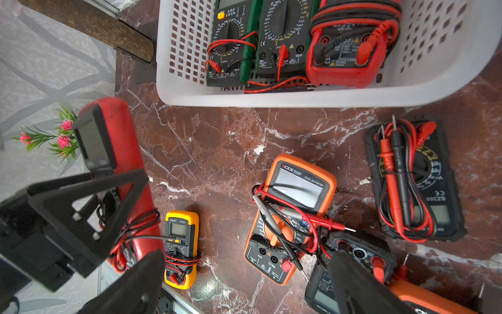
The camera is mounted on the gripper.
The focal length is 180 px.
Turned upside down by a half turn, would the image show the basket at (x=445, y=48) in its left half?
Yes.
Judged from the camera's view, is the sentence 'the orange multimeter at (x=298, y=182) is not on the gripper's right' true or false?
False.
Does the basket at (x=445, y=48) come after or before the image centre in a left-to-right scan?
After.
Counting pixel rows from the top of the image, which of the dark green meter at (x=236, y=20) or the orange multimeter at (x=298, y=182) has the lower row index?
The dark green meter.
